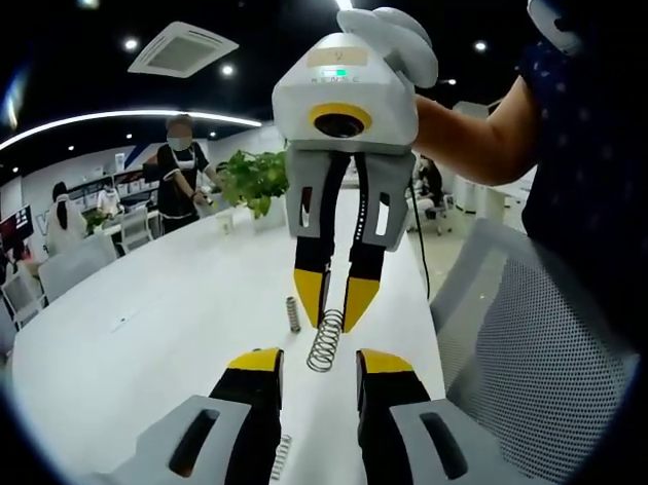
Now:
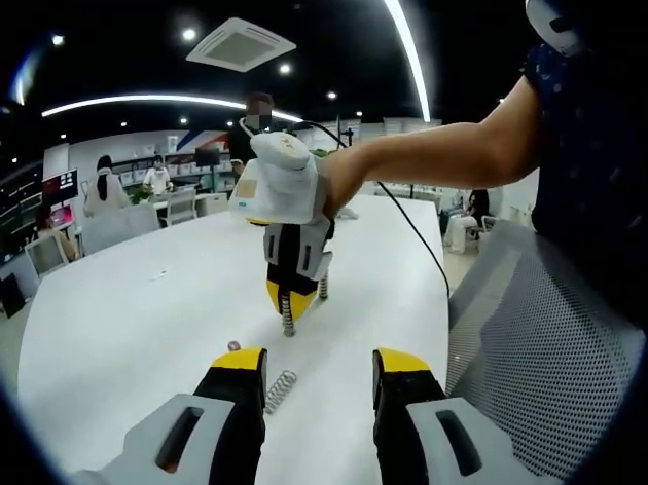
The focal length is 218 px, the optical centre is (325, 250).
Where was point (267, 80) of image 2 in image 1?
[211, 84]
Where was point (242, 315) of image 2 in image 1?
[213, 365]
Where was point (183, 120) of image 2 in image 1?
[129, 136]
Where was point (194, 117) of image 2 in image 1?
[139, 131]
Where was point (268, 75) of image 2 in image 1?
[212, 78]
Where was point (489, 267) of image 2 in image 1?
[472, 268]
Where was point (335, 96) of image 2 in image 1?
hidden
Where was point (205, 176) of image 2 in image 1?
[155, 191]
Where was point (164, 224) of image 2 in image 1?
[121, 251]
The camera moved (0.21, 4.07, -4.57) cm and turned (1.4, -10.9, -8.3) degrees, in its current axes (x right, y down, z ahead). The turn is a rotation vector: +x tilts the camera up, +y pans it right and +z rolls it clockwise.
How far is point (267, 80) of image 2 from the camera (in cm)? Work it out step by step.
Match in image 1: (211, 84)
Lens distortion: too large to triangulate
Depth ~ 301.2 cm
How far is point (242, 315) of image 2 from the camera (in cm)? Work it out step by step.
Match in image 1: (213, 365)
Lens distortion: too large to triangulate
Depth ~ 30.0 cm
